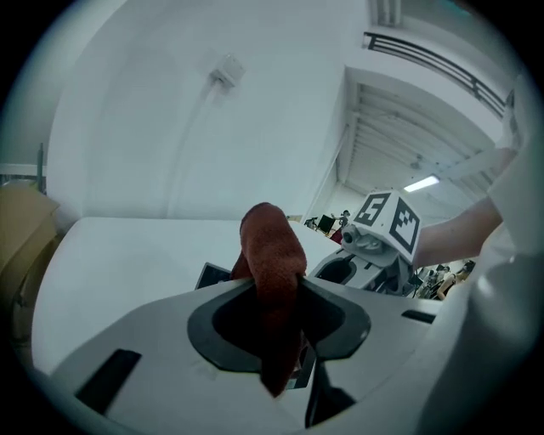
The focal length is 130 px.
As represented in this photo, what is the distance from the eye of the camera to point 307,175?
49.01 inches

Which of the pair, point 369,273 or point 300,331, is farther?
point 369,273

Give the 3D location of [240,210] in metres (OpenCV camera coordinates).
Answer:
(-0.175, -0.029, 0.655)

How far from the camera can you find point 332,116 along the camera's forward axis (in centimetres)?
108.4

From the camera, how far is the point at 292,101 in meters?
0.547

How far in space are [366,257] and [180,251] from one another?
0.359 metres

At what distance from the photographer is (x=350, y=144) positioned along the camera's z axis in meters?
2.352

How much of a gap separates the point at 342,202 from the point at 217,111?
495.2 centimetres

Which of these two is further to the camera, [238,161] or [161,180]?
[238,161]

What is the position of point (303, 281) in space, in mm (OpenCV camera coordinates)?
(23, 50, 90)

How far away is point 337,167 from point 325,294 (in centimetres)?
454.5

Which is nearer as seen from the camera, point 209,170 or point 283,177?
point 209,170

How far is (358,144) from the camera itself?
2.377m

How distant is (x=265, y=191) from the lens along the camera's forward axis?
0.769m

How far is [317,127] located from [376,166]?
298.4cm

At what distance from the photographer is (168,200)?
338 millimetres

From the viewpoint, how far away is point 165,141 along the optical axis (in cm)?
25.5

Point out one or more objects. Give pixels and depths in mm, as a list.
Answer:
- cloth [270, 251]: 96 mm
